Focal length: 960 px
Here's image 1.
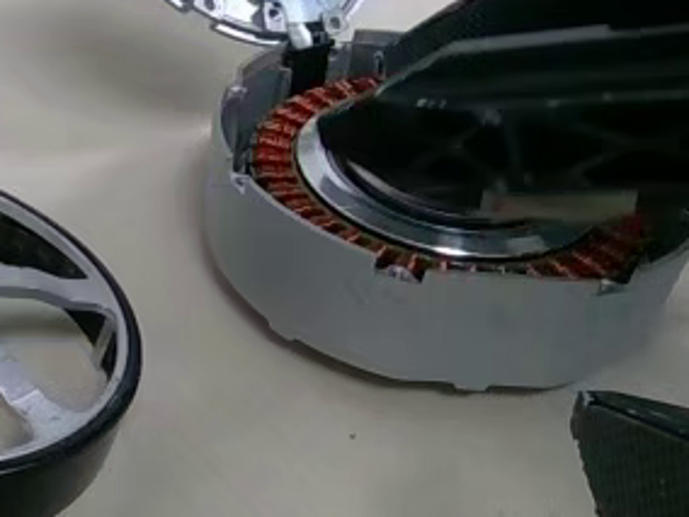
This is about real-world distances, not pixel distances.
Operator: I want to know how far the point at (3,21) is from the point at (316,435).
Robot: ~15.7 cm
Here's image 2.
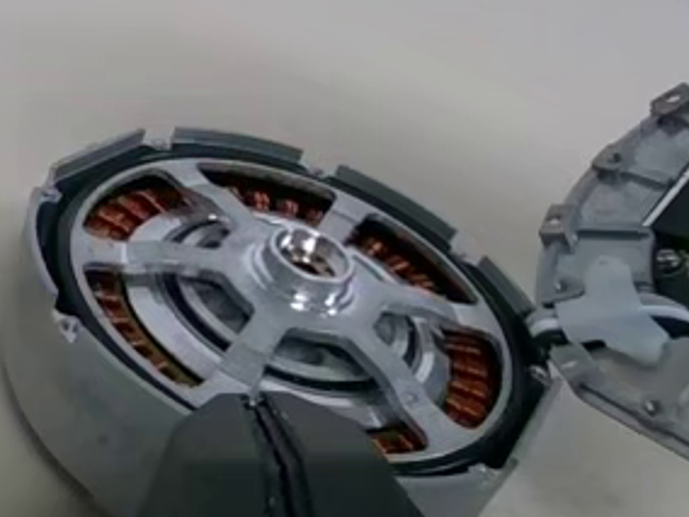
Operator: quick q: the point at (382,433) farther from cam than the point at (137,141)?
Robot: nope
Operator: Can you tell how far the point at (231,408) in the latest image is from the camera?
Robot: I'd say 8.9 cm.
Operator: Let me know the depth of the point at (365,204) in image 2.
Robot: The camera is 18.5 cm from the point at (365,204) in image 2.
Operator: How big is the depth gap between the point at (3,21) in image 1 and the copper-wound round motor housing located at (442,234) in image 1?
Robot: My estimate is 7.6 cm.
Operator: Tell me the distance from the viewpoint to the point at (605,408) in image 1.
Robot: It's 10.3 cm away.
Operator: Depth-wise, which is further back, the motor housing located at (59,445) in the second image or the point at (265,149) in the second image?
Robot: The farther one is the point at (265,149) in the second image.
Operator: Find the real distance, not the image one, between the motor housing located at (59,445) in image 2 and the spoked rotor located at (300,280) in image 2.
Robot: Estimated: 4.4 cm.
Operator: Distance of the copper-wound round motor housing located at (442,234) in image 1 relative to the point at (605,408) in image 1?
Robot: Roughly 7.7 cm in a straight line.
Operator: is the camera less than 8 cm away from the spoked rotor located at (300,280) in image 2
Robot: nope
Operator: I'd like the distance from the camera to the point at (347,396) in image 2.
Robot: About 14.5 cm from the camera.
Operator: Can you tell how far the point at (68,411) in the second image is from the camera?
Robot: It's about 13.1 cm away.
